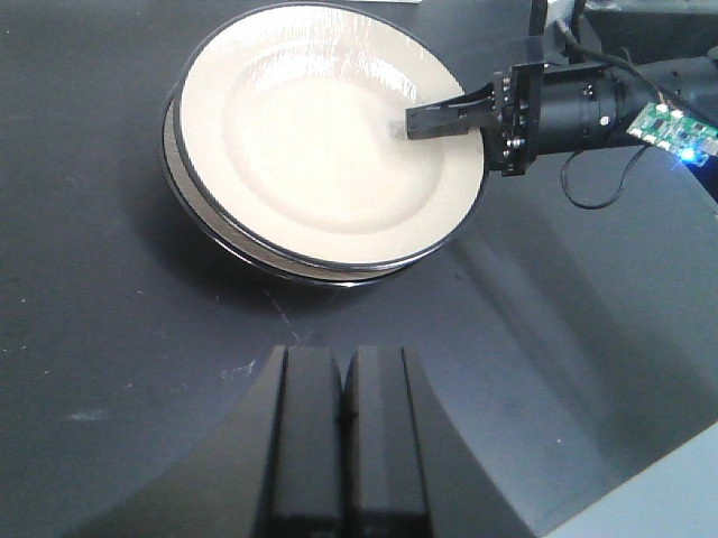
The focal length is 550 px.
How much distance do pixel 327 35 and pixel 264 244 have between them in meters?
0.186

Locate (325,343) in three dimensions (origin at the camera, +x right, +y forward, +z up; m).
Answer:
(-0.014, 0.392, -0.070)

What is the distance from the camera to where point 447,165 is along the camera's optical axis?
0.409 metres

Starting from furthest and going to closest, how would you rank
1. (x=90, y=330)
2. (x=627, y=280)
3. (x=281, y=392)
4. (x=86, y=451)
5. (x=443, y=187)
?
(x=627, y=280) → (x=443, y=187) → (x=90, y=330) → (x=86, y=451) → (x=281, y=392)

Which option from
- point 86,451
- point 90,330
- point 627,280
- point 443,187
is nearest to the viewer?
point 86,451

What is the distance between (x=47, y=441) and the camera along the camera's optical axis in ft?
1.005

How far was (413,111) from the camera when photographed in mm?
403

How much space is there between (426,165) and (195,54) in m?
0.180

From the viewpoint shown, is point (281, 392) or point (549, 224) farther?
point (549, 224)

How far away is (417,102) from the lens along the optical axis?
431 millimetres

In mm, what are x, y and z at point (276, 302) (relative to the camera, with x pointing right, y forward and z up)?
(-49, 396, -41)

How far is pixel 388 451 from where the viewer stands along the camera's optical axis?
81 mm

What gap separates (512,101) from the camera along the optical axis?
1.221ft

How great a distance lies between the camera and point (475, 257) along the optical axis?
0.482 metres

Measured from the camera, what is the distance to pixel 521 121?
37.5 centimetres

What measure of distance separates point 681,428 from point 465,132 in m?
0.298

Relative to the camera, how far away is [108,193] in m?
0.403

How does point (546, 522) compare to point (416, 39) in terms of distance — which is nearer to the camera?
point (546, 522)

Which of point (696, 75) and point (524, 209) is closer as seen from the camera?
point (696, 75)

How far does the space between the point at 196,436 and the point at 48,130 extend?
0.255 m

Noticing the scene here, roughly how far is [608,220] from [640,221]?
4.3 centimetres

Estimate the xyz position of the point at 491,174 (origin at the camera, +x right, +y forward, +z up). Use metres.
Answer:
(0.144, 0.545, 0.070)

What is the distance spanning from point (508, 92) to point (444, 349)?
19.1 centimetres
